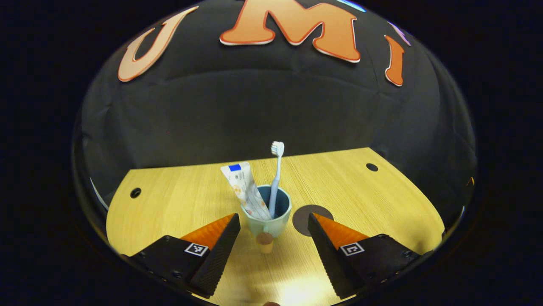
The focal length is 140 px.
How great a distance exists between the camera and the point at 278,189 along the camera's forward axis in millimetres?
239

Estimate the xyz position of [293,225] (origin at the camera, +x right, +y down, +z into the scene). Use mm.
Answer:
(50, 178, 263)

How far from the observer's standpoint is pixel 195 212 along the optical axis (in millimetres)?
274

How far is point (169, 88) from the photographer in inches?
8.70

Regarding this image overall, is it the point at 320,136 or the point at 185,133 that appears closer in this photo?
the point at 185,133

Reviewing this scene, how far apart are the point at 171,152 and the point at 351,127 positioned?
64.3 cm

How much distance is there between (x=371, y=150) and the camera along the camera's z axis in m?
0.582

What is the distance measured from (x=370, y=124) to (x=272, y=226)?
0.572 m

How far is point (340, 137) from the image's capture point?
470 mm

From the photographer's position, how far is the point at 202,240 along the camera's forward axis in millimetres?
79

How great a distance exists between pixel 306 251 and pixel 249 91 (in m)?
0.424

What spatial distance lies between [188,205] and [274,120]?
352 millimetres

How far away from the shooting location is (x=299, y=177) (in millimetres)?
410

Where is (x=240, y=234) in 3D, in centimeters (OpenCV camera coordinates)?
(-6.5, 19.2, 23.9)

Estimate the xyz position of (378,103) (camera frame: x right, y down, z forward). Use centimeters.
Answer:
(43.0, -23.6, 37.8)

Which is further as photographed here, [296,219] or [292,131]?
[292,131]

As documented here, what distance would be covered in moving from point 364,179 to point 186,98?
61.5 centimetres

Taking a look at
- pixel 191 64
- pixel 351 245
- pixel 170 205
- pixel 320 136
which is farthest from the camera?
pixel 320 136

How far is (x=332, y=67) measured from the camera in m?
0.267

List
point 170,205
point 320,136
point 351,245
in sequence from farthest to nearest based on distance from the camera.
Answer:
1. point 320,136
2. point 170,205
3. point 351,245

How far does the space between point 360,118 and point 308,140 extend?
0.237 meters

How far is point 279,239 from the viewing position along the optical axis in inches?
9.15

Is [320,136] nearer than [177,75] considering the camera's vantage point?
No
